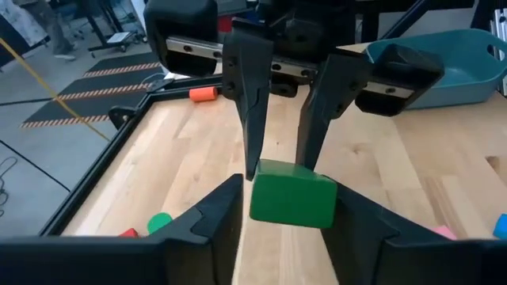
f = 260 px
Prompt: Estimate depth: the green block @ (293,192). (Unit: m) No need to be exact.
Response: approx. 0.08 meters

